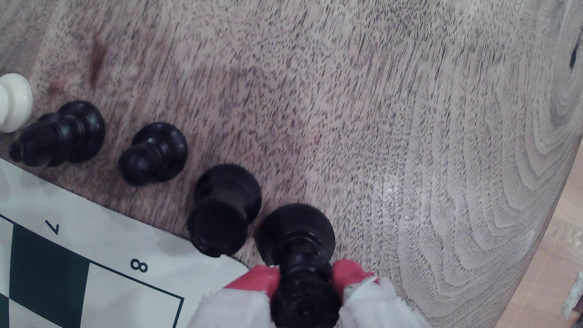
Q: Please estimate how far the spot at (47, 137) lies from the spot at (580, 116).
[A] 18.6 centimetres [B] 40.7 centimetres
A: A
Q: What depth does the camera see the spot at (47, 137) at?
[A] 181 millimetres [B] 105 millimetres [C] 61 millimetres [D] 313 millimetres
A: B
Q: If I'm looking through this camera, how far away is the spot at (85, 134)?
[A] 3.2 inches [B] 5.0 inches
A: B
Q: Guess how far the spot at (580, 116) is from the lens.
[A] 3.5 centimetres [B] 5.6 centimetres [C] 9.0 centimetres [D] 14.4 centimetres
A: D
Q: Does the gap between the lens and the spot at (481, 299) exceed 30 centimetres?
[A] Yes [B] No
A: B
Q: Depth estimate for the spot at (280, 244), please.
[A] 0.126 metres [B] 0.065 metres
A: A
